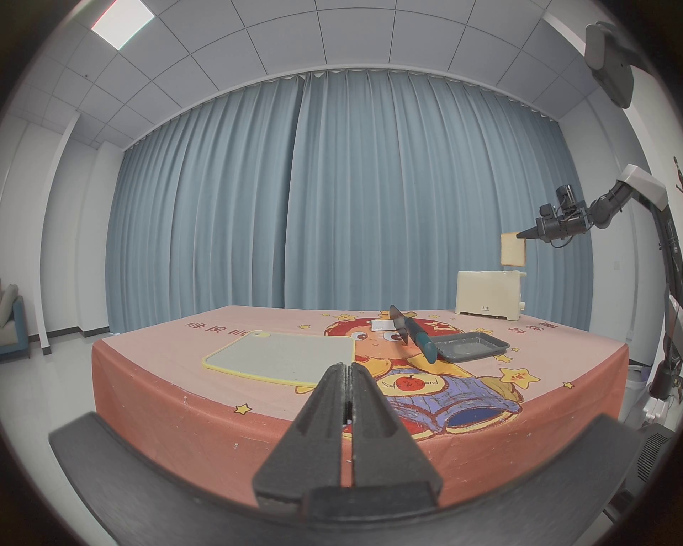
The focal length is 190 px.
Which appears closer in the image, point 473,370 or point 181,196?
point 473,370

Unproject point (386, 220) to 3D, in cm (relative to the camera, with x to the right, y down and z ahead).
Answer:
(30.0, -34.4, 118.8)

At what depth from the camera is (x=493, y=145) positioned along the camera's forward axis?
3.619 ft

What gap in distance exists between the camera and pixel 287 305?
3.898 feet

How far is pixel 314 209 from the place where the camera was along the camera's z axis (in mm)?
1212

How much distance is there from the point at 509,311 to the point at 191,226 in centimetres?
210.2

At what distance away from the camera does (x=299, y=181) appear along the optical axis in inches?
47.71

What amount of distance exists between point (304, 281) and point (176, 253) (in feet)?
4.161

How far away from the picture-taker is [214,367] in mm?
237

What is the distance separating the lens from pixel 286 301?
1.187 metres

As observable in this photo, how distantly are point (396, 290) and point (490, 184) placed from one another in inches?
45.11

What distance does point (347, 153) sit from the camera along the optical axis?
3.887ft

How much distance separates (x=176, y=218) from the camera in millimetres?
1321

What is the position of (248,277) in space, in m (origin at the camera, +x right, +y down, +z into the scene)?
(-0.672, 0.036, 1.238)

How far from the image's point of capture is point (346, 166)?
1192mm

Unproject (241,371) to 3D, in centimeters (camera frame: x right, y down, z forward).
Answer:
(-15.0, 15.1, 23.6)

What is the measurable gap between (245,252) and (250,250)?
3.05 inches

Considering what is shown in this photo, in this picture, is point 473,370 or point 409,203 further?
point 409,203

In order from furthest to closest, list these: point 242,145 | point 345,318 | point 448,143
1. point 242,145
2. point 448,143
3. point 345,318

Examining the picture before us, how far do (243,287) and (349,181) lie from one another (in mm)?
1075

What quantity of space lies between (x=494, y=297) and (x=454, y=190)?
996 mm

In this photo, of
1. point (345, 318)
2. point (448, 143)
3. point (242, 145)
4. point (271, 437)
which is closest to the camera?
point (271, 437)

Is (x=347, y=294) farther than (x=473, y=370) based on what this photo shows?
Yes
